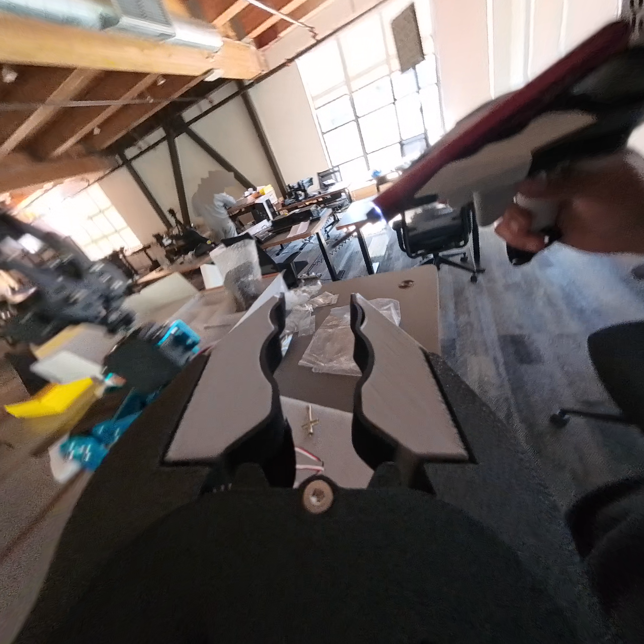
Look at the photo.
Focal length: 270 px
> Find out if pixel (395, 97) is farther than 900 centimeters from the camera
No.
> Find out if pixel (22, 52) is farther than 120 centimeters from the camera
Yes.
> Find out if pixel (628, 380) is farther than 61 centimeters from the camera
Yes.
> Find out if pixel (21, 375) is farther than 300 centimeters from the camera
No.
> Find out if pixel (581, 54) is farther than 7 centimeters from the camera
Yes.
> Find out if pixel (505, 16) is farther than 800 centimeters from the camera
No.
